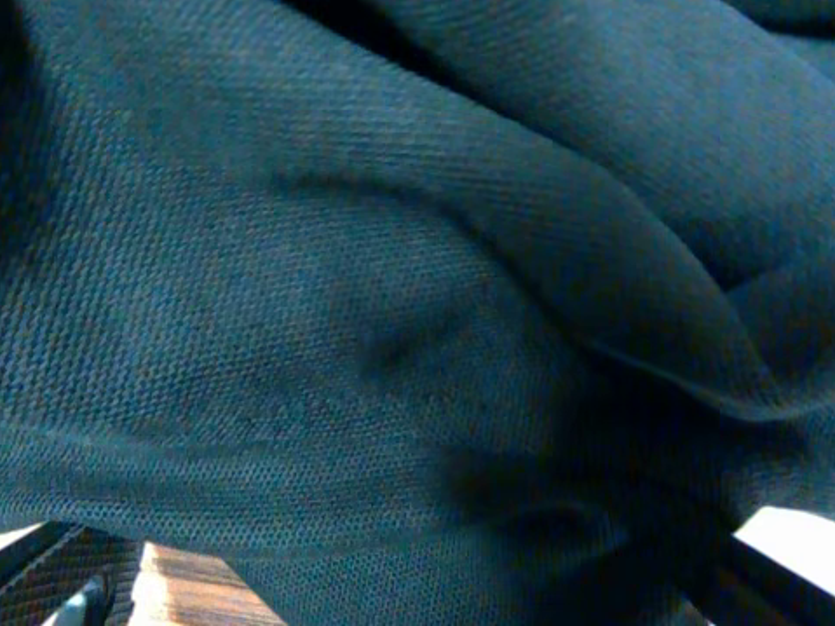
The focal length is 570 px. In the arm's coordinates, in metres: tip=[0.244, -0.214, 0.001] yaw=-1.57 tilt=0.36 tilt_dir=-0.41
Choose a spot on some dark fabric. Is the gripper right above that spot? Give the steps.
Dark fabric: at (349, 260)
Going straight down, the gripper lands at: (380, 512)
Offset right in the picture ≈ -0.007 m
Offset up in the picture ≈ 0.043 m
Picture right, in the arm's axes = (cos(yaw), sin(yaw)) = (cos(-1.57), sin(-1.57)) = (0.001, -1.000)
Picture up, in the arm's axes = (-sin(yaw), cos(yaw)) = (1.000, 0.001)
Move = offset right × picture right + offset up × picture up = -0.007 × (0.001, -1.000) + 0.043 × (1.000, 0.001) = (0.043, 0.007) m
New position = tip + move = (0.244, -0.214) + (0.043, 0.007) = (0.287, -0.207) m
Length of the move = √(0.043² + 0.007²) = 0.044 m
Lined up (within 0.02 m)? 0.044 ≥ 0.02, so no
